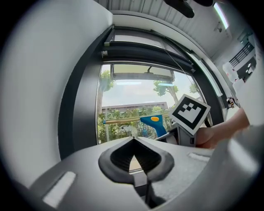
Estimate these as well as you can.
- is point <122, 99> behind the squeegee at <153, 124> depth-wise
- Yes
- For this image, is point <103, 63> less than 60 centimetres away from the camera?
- Yes
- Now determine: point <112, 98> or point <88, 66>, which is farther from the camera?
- Point <112, 98>
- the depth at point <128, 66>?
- 36.1 centimetres
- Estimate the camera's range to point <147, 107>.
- 33.5 centimetres
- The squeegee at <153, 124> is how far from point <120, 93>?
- 22.0 centimetres
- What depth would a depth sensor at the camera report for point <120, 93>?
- 31.6 centimetres
